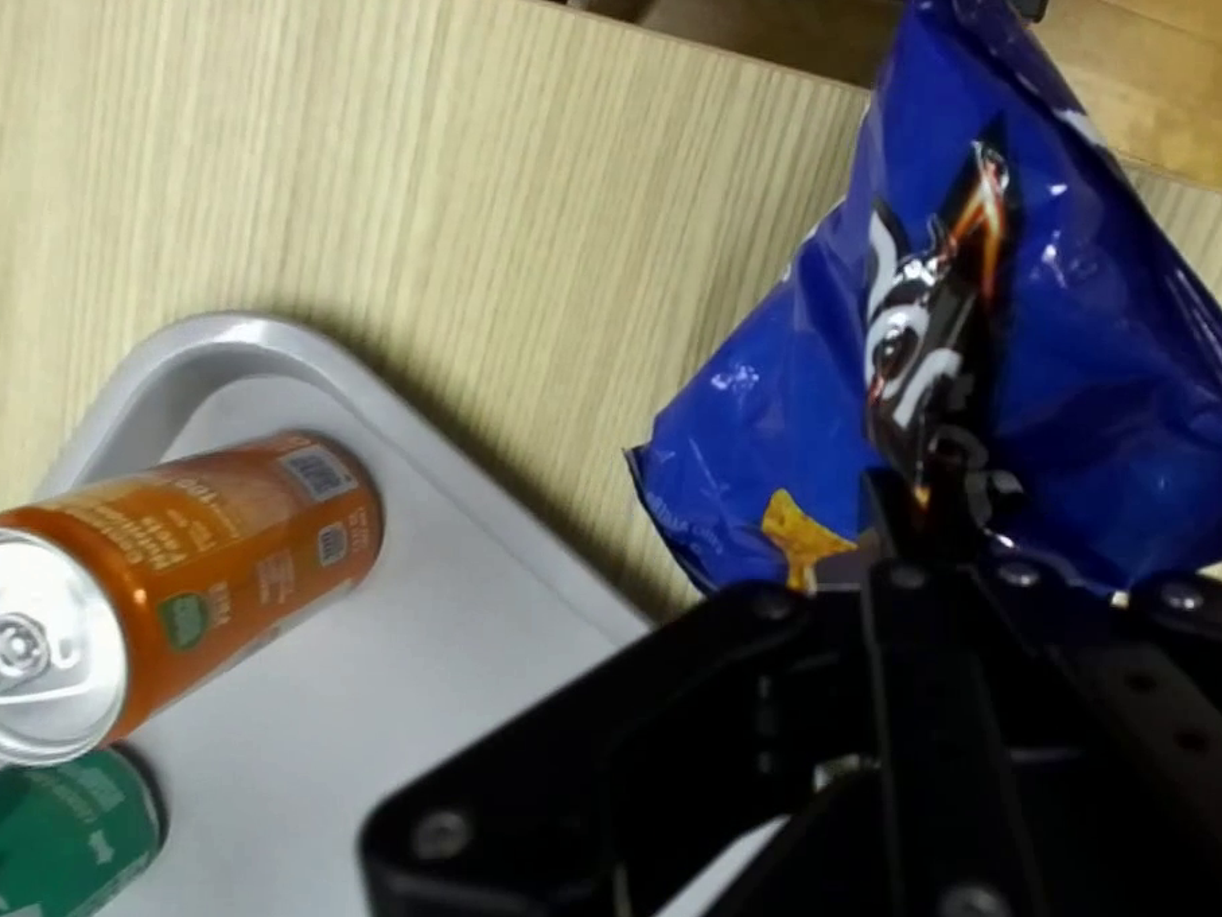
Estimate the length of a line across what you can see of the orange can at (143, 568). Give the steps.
Actual size ≈ 5.4 cm
Endpoints: (110, 479), (189, 691)
Size in the image = sqrt((189 - 110)^2 + (691 - 479)^2) = 226 px
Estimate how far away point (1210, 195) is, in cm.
25.8
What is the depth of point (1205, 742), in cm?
9.1
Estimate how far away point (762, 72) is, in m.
0.274
